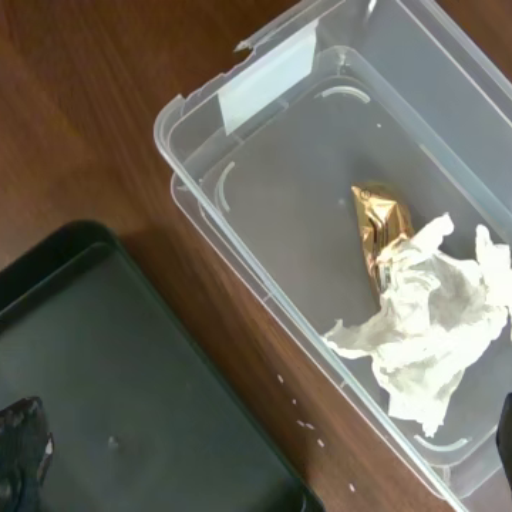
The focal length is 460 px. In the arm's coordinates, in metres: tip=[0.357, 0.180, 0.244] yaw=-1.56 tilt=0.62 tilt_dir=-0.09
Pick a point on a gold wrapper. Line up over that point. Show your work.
Gold wrapper: at (383, 214)
Spot straight below the gripper: (252, 354)
Error right in the picture ≈ 0.091 m
Error up in the picture ≈ 0.100 m
Picture right, in the arm's axes = (cos(yaw), sin(yaw)) = (cos(-1.56), sin(-1.56)) = (0.011, -1.000)
Picture up, in the arm's axes = (-sin(yaw), cos(yaw)) = (1.000, 0.011)
Move = error right × picture right + error up × picture up = 0.091 × (0.011, -1.000) + 0.100 × (1.000, 0.011) = (0.101, -0.090) m
Goal = tip + move = (0.357, 0.180) + (0.101, -0.090) = (0.458, 0.090) m
Length of the move = √(0.101² + (-0.090)²) = 0.135 m
Lined up already (within 0.02 m)? 0.135 ≥ 0.02, so no
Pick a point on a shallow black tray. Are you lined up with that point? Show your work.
Shallow black tray: at (67, 334)
Spot straight below the gripper: (252, 354)
Error right in the picture ≈ -0.136 m
Error up in the picture ≈ 0.013 m
Picture right, in the arm's axes = (cos(yaw), sin(yaw)) = (cos(-1.56), sin(-1.56)) = (0.011, -1.000)
Picture up, in the arm's axes = (-sin(yaw), cos(yaw)) = (1.000, 0.011)
Move = error right × picture right + error up × picture up = -0.136 × (0.011, -1.000) + 0.013 × (1.000, 0.011) = (0.012, 0.136) m
Goal = tip + move = (0.357, 0.180) + (0.012, 0.136) = (0.369, 0.316) m
Length of the move = √(0.012² + 0.136²) = 0.137 m
Lined up (within 0.02 m)? 0.137 ≥ 0.02, so no
